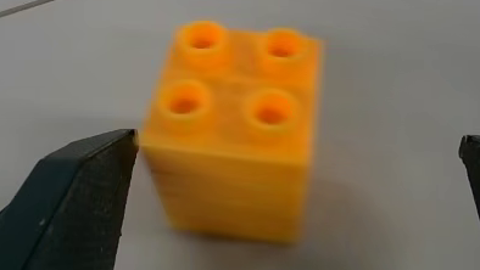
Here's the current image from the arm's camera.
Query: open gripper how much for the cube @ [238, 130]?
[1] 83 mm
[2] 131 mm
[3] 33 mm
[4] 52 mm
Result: 3
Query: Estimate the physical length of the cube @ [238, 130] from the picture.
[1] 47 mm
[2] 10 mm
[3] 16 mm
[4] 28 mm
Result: 1
